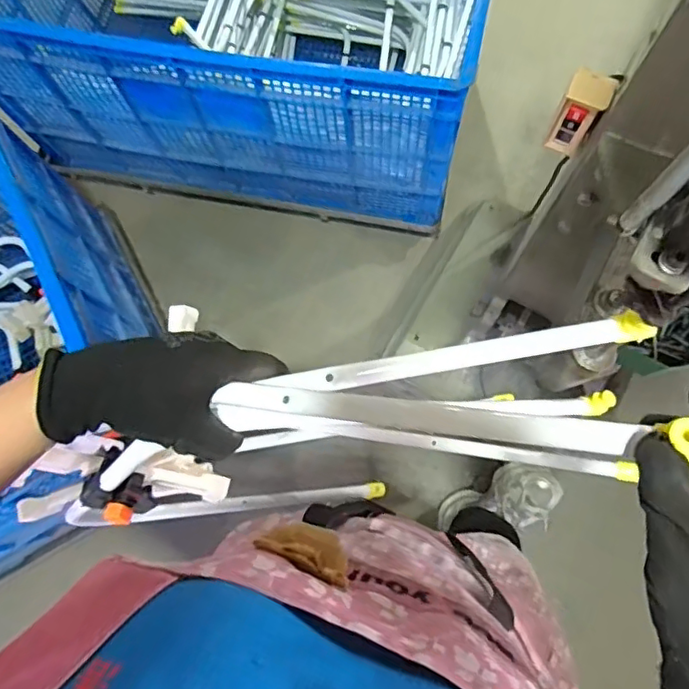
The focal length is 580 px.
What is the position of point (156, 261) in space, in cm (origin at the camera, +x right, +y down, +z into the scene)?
(-50.8, -23.2, 158.5)

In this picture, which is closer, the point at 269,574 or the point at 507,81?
the point at 269,574

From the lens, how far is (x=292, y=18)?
4.852 feet

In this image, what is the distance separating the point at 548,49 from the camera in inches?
65.38

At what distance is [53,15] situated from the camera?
1.396 metres

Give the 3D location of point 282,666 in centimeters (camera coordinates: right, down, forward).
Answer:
(-2.1, 10.9, 21.4)

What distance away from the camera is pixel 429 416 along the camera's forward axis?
332mm

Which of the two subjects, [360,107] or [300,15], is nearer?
[360,107]

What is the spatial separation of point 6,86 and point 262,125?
1.901ft

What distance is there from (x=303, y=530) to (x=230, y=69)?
89.1cm

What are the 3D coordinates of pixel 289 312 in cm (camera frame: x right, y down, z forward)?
(-14.8, -9.5, 159.9)

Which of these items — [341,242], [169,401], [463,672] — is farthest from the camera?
[341,242]

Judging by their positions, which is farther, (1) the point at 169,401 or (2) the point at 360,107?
(2) the point at 360,107

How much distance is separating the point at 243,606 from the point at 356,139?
40.67 inches

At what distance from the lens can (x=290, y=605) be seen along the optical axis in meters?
0.241

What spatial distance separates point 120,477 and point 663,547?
403 mm

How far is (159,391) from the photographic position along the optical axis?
36.9 centimetres

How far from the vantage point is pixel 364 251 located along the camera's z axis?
153.7cm

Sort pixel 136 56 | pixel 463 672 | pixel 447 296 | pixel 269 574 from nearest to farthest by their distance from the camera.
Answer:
pixel 463 672, pixel 269 574, pixel 136 56, pixel 447 296

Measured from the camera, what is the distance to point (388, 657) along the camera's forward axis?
22.7 cm

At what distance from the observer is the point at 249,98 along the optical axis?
3.387ft

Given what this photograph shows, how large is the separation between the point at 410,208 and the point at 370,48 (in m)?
0.486

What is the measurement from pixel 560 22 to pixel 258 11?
956 mm
